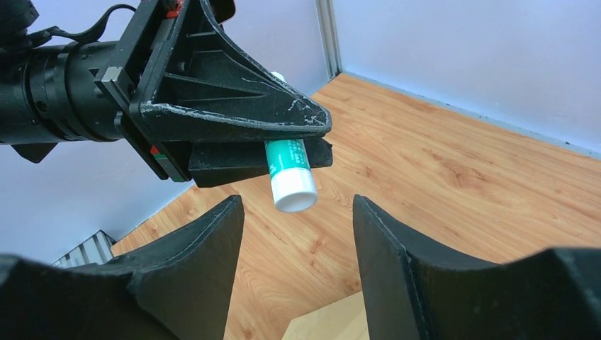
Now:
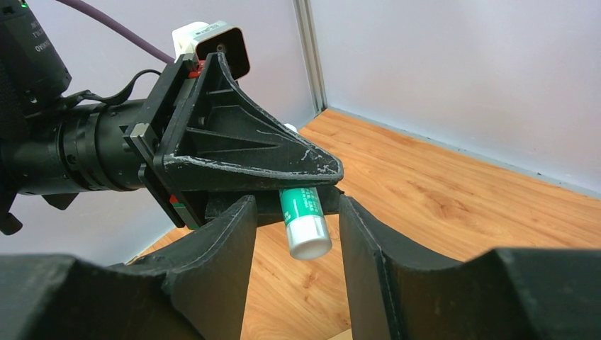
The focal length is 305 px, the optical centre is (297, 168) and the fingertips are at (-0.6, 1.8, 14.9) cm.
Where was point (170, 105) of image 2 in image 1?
[146, 48]
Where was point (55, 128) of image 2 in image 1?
[20, 67]
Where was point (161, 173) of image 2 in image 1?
[139, 122]
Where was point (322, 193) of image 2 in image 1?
[310, 146]
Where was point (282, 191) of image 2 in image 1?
[267, 142]
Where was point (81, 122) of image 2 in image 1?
[49, 65]
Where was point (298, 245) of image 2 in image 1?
[283, 198]
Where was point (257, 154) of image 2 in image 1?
[242, 103]
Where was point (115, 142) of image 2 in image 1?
[88, 87]
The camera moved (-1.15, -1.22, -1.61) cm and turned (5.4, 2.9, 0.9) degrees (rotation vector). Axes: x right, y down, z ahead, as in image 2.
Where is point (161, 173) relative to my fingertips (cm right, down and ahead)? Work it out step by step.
Same point in image 1: (139, 122)
Lens distortion: small
Corrected for the turn = (139, 122) rotated by (-5.4, -2.9, -0.9) degrees = (120, 153)
Disparity in x = 120 - 161 = -41 px
Pixels from centre = 120 - 297 = -177 px
Depth = (focal length * move right - pixels from centre * move ahead) / disparity = (305 * (-1.15) - (-177) * (-1.61)) / (-41) = (-350.75 - 284.97) / (-41) = -635.72 / (-41) = 15.5 cm
Right of the camera = (x - centre x) * depth / focal length = (161 - 297) * 15.5 / 305 = -6.9 cm
Down from the camera = (y - centre y) * depth / focal length = (173 - 168) * 15.5 / 305 = 0.3 cm
Offset = (right, down, depth) - fingertips = (-6.9, 0.3, 15.5) - (-0.6, 1.8, 14.9) = (-6.3, -1.5, 0.6) cm
Would the fingertips close on that exact spot? no
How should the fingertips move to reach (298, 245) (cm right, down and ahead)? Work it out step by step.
Same point in image 1: (283, 198)
Lens distortion: small
Corrected for the turn = (283, 198) rotated by (-5.4, -2.9, -0.9) degrees = (268, 228)
Disparity in x = 268 - 298 = -30 px
Pixels from centre = 268 - 297 = -29 px
Depth = (focal length * move right - pixels from centre * move ahead) / disparity = (305 * (-1.15) - (-29) * (-1.61)) / (-30) = (-350.75 - 46.69) / (-30) = -397.44 / (-30) = 13.2 cm
Right of the camera = (x - centre x) * depth / focal length = (298 - 297) * 13.2 / 305 = 0.0 cm
Down from the camera = (y - centre y) * depth / focal length = (245 - 168) * 13.2 / 305 = 3.3 cm
Offset = (right, down, depth) - fingertips = (0.0, 3.3, 13.2) - (-0.6, 1.8, 14.9) = (0.6, 1.5, -1.7) cm
Would the fingertips close on that exact spot? yes
